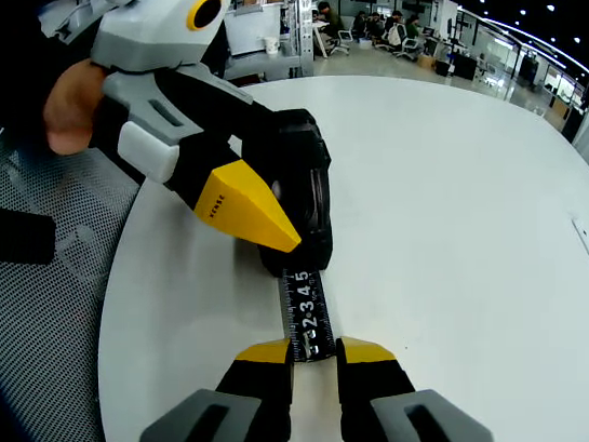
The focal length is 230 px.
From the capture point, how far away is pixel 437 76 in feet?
9.533

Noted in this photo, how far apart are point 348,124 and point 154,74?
23.1 cm

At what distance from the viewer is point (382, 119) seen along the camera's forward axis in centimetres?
27.8

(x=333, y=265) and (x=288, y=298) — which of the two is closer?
(x=288, y=298)

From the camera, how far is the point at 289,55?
0.794 m

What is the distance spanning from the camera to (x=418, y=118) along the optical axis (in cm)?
28.2

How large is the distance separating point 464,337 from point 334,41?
5146 mm

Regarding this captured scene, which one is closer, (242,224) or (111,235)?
(242,224)

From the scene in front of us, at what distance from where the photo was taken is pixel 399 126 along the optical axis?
0.265m

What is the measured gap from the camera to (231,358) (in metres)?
0.119

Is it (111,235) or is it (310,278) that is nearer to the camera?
(310,278)

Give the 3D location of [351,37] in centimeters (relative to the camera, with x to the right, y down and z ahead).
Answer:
(114.4, -401.6, 367.5)

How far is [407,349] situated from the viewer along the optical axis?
11.1 cm

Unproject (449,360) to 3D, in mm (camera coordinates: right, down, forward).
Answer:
(96, 87, 100)

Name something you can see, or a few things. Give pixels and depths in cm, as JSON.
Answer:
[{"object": "black tape measure case", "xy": [298, 188], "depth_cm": 11.4}]

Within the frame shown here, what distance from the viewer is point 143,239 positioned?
0.186 meters

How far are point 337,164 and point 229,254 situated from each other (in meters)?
0.132

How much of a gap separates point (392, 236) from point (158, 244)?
198mm
